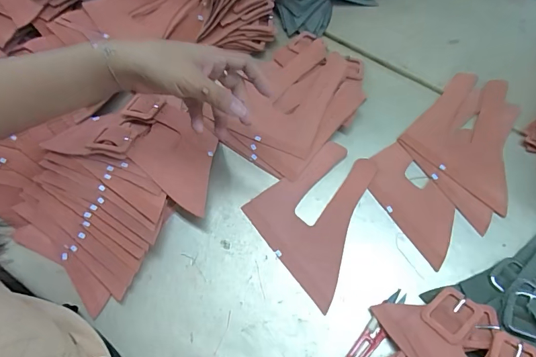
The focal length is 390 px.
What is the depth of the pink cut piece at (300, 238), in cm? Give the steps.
Endpoints: (244, 205), (327, 312)
Actual span ≈ 17.1 cm
Span in pixels = √((327 - 244)² + (312 - 205)²) = 135 px
Distance from the camera = focal length · actual span / span in pixels = 390 · 17.1 / 135 = 49.4 cm
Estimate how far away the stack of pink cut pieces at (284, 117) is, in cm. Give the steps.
Endpoints: (335, 52), (257, 167)
Actual span ≈ 19.1 cm
Span in pixels = √((335 - 257)² + (167 - 52)²) = 139 px
Distance from the camera = focal length · actual span / span in pixels = 390 · 19.1 / 139 = 53.6 cm
